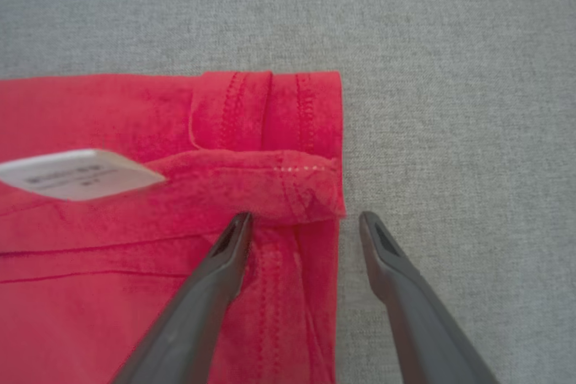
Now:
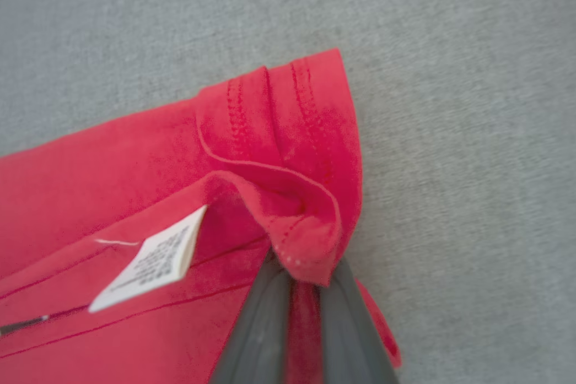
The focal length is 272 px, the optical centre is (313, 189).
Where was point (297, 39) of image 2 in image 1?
[371, 18]
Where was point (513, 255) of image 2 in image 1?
[531, 242]
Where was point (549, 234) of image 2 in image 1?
[562, 229]
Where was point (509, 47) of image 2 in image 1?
[546, 67]
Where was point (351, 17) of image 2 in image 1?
[420, 11]
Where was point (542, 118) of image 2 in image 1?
[567, 131]
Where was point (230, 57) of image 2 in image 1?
[307, 18]
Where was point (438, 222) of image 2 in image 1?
[472, 200]
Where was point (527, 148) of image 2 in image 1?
[553, 152]
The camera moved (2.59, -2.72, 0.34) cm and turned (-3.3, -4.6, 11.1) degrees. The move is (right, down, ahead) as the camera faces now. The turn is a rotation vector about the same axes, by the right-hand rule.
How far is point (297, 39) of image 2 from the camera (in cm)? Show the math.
In image 1: (371, 18)
Lens distortion: small
Corrected for the turn = (371, 18) rotated by (3.3, 4.6, -11.1) degrees = (359, -18)
Parallax in x = 359 - 297 = 62 px
Pixels from centre = 359 - 313 = 46 px
Depth = (focal length * move right - pixels from centre * move ahead) / parallax = (272 * 2.59 - 46 * 0.34) / 62 = (704.48 - 15.64) / 62 = 688.84 / 62 = 11.1 cm
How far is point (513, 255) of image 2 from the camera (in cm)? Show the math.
In image 1: (531, 242)
Lens distortion: small
Corrected for the turn = (531, 242) rotated by (3.3, 4.6, -11.1) degrees = (573, 181)
Parallax in y = 181 - 255 = -74 px
Pixels from centre = 181 - 189 = -8 px
Depth = (focal length * move down - pixels from centre * move ahead) / parallax = (272 * (-2.72) - (-8) * 0.34) / (-74) = (-739.84 - (-2.72)) / (-74) = -737.12 / (-74) = 10.0 cm
